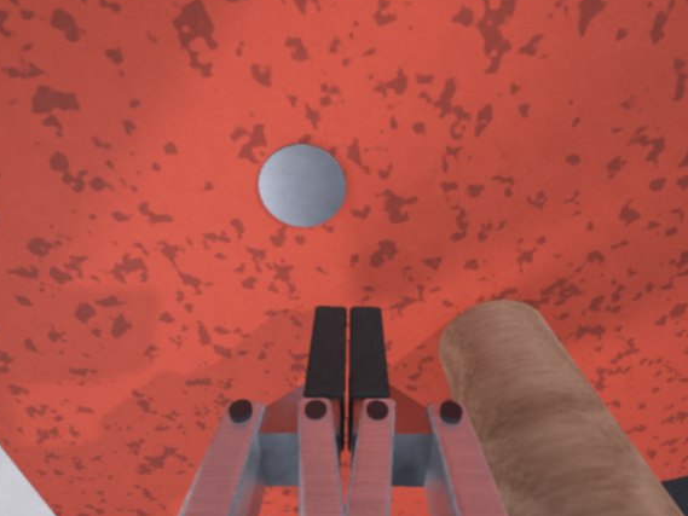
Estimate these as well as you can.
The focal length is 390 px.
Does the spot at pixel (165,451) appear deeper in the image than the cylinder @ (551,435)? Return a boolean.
true
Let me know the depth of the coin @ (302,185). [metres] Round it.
0.11 m
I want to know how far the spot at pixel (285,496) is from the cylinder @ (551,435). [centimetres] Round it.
15 cm
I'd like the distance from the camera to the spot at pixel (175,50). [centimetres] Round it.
9 cm
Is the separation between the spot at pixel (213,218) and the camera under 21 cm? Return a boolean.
true
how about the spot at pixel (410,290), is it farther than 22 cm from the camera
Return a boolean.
false
